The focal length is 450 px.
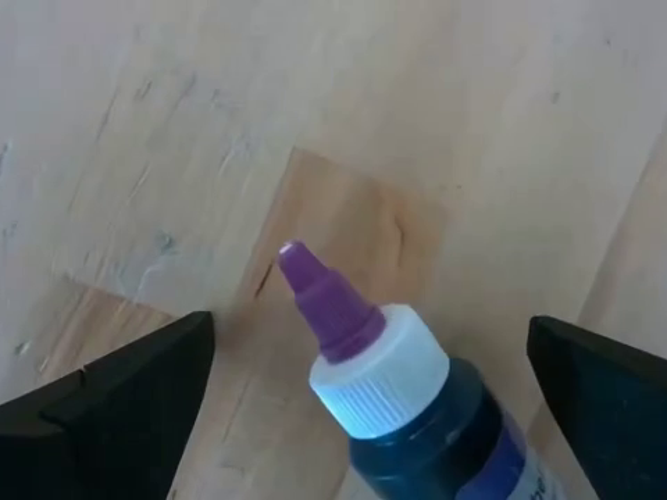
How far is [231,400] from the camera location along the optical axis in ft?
0.357

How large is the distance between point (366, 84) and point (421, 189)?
2.8 cm

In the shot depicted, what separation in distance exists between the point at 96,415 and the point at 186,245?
0.153ft

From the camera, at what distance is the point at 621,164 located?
11.2 cm

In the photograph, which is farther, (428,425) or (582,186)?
(582,186)

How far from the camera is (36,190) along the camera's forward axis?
0.320ft

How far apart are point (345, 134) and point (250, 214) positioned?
0.029 metres

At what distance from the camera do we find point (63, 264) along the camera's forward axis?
0.100m

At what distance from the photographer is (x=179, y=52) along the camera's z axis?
97 millimetres

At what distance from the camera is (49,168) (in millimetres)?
97

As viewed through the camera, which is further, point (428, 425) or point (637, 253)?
point (637, 253)

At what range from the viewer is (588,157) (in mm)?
111

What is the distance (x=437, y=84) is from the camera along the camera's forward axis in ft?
0.343

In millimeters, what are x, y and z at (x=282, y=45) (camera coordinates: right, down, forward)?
(-11, -45, 100)

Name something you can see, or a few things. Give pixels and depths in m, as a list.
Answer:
- violet dye bottle [418,403]: 0.084 m

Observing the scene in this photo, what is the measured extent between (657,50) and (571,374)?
83 mm

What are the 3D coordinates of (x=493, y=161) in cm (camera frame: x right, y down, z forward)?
(3.9, -2.1, 10.9)
